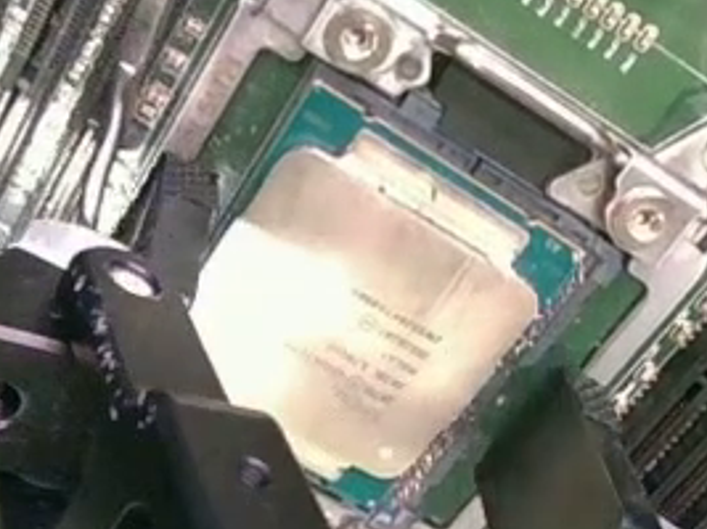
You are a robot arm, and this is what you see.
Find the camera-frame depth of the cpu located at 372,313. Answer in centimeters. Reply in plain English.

Maybe 15.1 centimeters.

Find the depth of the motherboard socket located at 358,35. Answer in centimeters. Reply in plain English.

Maybe 13.8 centimeters.

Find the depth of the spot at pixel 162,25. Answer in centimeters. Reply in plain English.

Maybe 14.1 centimeters.

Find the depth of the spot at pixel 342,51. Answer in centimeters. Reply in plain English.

Maybe 13.8 centimeters.

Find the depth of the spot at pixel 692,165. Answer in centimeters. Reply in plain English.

Maybe 14.9 centimeters.

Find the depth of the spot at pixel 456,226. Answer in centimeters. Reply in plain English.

Maybe 14.7 centimeters.

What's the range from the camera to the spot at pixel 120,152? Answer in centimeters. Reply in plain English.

14.7 centimeters.

